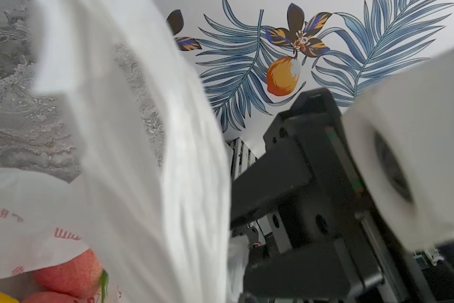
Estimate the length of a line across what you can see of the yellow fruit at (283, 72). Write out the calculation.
True size: about 7.7 cm
Opposite edges: (283, 57), (283, 95)
Size in pixels = 95 - 57 = 38 px
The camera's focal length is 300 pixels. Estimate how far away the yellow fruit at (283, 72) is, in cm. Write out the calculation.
Distance = focal length * true size / size in pixels = 300 * 7.7 / 38 = 60.8 cm
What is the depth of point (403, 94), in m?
0.07
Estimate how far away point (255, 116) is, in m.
0.69
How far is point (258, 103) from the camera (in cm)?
66.8
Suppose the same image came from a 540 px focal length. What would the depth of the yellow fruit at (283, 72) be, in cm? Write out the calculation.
Distance = focal length * true size / size in pixels = 540 * 7.7 / 38 = 109.4 cm
